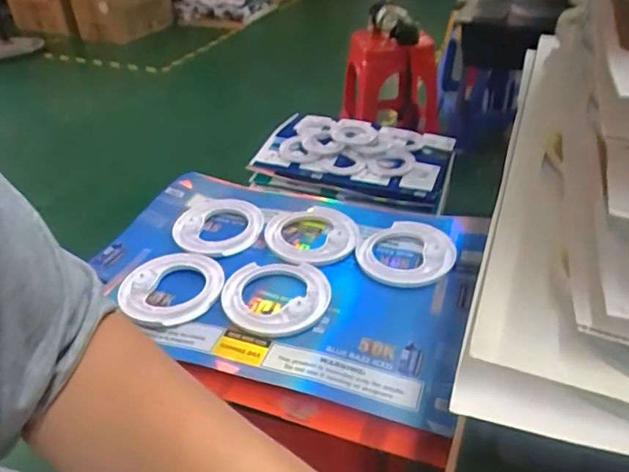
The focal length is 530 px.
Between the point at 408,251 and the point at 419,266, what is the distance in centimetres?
4.7

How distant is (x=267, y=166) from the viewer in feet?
4.998

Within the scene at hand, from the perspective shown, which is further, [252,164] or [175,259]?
[252,164]

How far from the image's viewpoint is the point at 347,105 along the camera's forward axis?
2.038 m

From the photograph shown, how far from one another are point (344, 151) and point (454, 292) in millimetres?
910

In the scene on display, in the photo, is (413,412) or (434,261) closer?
(413,412)

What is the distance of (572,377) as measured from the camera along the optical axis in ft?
0.735

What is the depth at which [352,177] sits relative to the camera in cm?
148.0

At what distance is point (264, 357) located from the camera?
60.7 centimetres

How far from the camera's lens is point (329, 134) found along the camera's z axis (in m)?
1.614

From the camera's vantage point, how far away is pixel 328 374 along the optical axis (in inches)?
22.90

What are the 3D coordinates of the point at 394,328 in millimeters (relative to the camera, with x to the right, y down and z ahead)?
(97, 112, 640)

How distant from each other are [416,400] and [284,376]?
143 millimetres

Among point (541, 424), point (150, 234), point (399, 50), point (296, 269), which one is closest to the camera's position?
point (541, 424)

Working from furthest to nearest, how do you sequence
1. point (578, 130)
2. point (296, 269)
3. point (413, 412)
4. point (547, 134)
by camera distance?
point (296, 269) > point (413, 412) > point (547, 134) > point (578, 130)

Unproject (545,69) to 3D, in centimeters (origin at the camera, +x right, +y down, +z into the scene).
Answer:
(23.9, -17.2, 55.0)

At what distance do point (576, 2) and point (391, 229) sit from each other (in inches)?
14.25

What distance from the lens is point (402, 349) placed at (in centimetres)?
61.0

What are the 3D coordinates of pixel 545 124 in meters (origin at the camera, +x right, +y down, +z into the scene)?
(0.180, -0.086, 0.413)

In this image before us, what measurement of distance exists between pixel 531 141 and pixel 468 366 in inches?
8.99

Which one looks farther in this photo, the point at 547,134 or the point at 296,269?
the point at 296,269

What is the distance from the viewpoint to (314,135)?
162.3 centimetres

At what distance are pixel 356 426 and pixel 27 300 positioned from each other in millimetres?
358
